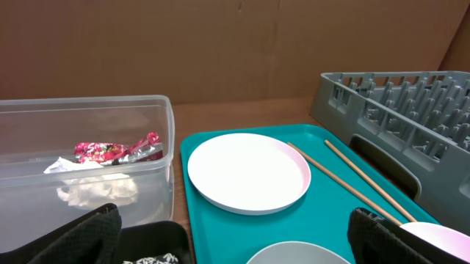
Measured from the fingertips in the gripper frame, the teal tray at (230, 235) lies 0.01 m to the left, 0.16 m down and 0.13 m forward.
